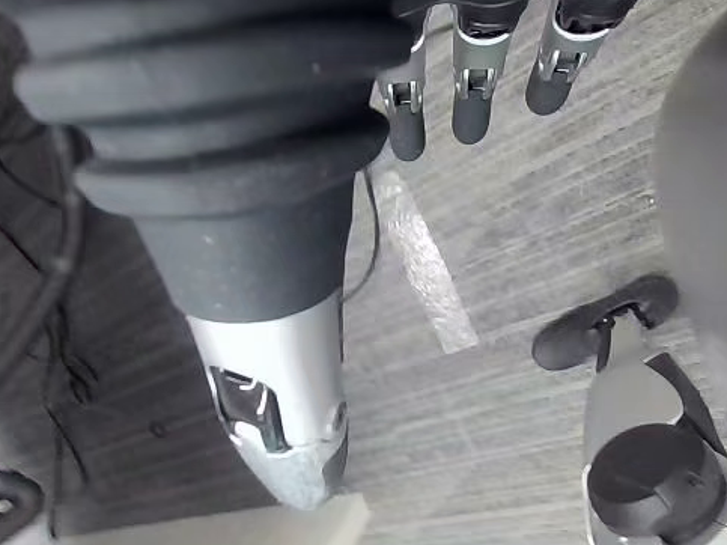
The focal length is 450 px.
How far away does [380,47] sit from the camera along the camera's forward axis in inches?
2.89

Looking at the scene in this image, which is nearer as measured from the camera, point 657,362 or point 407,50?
point 407,50

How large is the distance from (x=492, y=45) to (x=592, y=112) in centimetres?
49.2

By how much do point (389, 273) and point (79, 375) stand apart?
842 millimetres

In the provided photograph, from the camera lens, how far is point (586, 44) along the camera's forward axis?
0.573 feet

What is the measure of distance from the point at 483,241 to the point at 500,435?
0.31 m

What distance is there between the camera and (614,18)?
122mm

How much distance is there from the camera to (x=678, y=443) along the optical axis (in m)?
0.30

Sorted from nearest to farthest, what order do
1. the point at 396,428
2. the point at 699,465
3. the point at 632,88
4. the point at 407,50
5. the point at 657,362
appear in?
the point at 407,50, the point at 699,465, the point at 657,362, the point at 632,88, the point at 396,428

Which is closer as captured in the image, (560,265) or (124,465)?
(560,265)

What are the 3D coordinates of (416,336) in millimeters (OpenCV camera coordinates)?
(86, 105, 732)

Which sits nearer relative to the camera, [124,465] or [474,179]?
[474,179]

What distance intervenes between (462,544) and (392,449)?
0.21 m

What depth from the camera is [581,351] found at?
608 mm

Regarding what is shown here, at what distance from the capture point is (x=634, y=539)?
0.915ft

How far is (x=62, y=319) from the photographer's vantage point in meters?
1.06

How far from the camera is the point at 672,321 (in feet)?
1.93

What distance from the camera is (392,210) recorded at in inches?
27.89

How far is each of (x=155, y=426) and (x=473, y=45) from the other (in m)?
1.07

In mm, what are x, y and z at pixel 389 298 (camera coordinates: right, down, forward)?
(43, 44, 738)

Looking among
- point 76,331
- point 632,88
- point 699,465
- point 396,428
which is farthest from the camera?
point 76,331

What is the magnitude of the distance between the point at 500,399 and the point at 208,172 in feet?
2.34

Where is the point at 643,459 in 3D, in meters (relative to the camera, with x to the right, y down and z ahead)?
(0.194, 0.130, 0.305)
